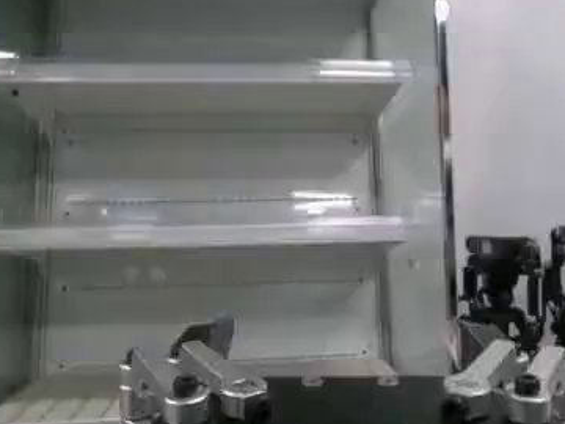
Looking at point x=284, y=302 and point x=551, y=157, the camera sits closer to point x=284, y=302.
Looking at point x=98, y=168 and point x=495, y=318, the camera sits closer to point x=495, y=318.
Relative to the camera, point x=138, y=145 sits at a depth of 1.44 meters.
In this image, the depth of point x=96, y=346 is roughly 1.36 meters.
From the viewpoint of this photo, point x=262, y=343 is 1.40 meters away.
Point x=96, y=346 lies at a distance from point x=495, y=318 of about 1.00 meters.
